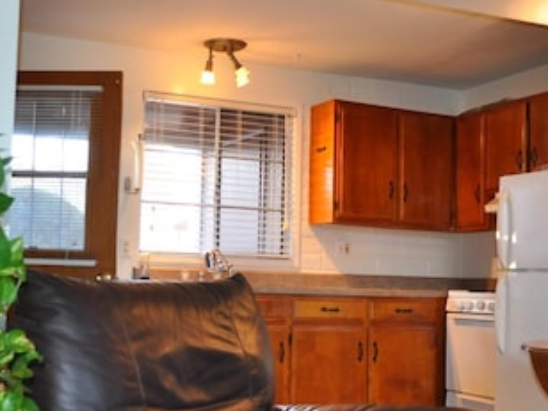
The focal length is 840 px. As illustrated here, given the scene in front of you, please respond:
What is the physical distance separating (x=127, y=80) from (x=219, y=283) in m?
2.87

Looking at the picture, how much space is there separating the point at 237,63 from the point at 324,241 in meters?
1.40

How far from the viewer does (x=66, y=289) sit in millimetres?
2157

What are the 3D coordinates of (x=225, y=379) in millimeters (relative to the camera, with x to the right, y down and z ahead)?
(-144, 512, 2430)

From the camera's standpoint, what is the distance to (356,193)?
5441mm

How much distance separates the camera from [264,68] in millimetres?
5627

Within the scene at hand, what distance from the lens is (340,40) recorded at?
16.7ft

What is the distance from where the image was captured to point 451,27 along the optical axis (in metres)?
4.81

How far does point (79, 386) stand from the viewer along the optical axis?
2.05 meters

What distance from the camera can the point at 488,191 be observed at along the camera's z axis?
18.2 ft

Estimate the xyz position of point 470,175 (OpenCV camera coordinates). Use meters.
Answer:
(1.33, -0.20, 5.73)

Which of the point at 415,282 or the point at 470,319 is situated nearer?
the point at 470,319

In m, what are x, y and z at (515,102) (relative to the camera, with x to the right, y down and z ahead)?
(1.51, -0.64, 5.35)

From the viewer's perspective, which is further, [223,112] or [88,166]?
[223,112]

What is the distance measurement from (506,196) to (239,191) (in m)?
1.73

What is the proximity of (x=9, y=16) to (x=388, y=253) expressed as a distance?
414 cm

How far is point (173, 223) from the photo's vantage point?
17.3 ft

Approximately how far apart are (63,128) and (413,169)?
2.36 m

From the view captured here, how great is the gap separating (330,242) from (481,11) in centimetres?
232

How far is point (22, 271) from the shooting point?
1.36 metres
